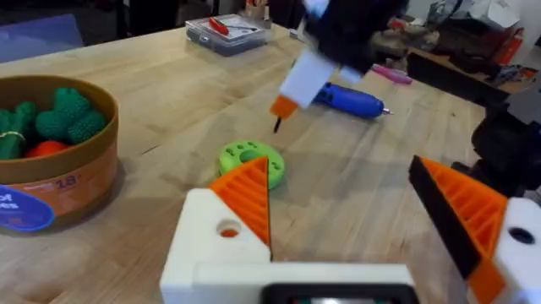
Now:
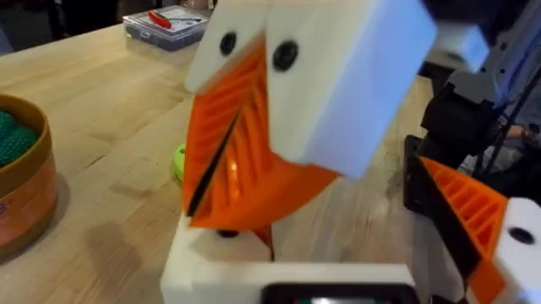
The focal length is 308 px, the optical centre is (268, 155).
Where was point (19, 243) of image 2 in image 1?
[80, 214]
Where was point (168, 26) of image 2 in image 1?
[226, 33]
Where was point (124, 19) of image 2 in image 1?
[186, 23]
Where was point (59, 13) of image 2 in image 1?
[125, 15]
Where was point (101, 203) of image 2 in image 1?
[150, 188]
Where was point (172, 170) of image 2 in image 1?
[217, 167]
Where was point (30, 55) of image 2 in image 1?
[102, 49]
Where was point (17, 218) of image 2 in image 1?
[82, 191]
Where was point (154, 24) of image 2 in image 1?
[213, 30]
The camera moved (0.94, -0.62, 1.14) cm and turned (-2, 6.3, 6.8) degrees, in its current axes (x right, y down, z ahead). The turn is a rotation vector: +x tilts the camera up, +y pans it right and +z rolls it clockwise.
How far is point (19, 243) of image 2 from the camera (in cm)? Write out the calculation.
Match in image 1: (80, 214)
Lens distortion: small
Corrected for the turn = (80, 214) rotated by (2, -6.3, -6.8) degrees = (40, 232)
Shift in x = 40 - 19 = 21 px
Pixels from centre = 40 - 268 = -228 px
Depth = (focal length · move right - pixels from centre · move ahead) / shift = (308 · 0.94 - (-228) · 1.14) / 21 = (289.52 - (-259.92)) / 21 = 549.44 / 21 = 26.2 cm
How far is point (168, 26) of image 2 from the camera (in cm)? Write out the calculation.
Match in image 1: (226, 33)
Lens distortion: small
Corrected for the turn = (226, 33) rotated by (2, -6.3, -6.8) degrees = (175, 25)
Shift in x = 175 - 168 = 7 px, too small to triangulate
Depth ≈ 68.4 cm
